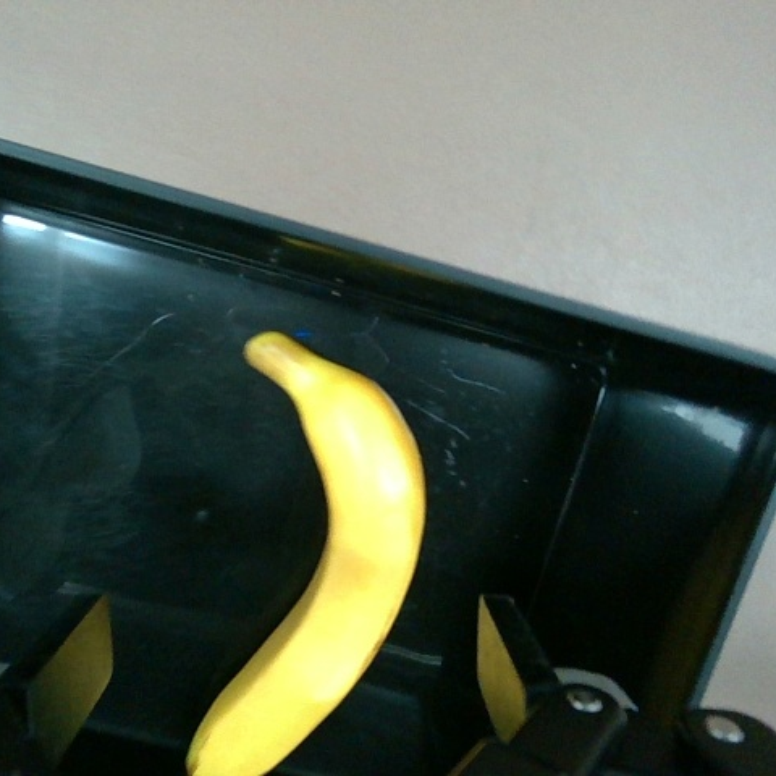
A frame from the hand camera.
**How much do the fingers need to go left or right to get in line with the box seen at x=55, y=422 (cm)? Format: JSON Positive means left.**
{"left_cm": 10.7}

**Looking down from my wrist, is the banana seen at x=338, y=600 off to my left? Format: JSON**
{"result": false}

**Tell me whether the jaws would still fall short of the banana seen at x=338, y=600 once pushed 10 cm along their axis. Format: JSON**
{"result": false}

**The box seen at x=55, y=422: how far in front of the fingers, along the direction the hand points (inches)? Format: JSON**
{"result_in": 4.0}

